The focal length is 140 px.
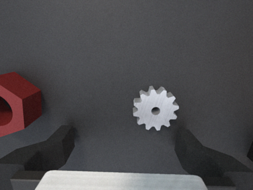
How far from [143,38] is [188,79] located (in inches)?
1.74

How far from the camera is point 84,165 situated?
5.24 inches

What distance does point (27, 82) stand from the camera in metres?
0.10

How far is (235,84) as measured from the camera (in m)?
0.10

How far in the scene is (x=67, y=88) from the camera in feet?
0.35

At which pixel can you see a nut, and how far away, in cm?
(19, 102), 9.0 cm

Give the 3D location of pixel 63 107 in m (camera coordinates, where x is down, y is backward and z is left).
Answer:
(0.010, -0.113, 0.051)

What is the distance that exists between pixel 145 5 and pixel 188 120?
9.0cm

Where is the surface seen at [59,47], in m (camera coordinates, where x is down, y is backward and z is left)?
(-0.033, -0.098, 0.047)

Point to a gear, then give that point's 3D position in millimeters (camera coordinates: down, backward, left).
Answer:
[157,113], at (14, -104, -23)

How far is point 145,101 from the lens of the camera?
100mm

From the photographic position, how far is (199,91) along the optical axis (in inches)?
4.17

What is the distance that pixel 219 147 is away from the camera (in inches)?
4.82

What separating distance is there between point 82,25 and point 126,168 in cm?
12.6

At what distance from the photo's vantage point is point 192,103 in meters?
0.11
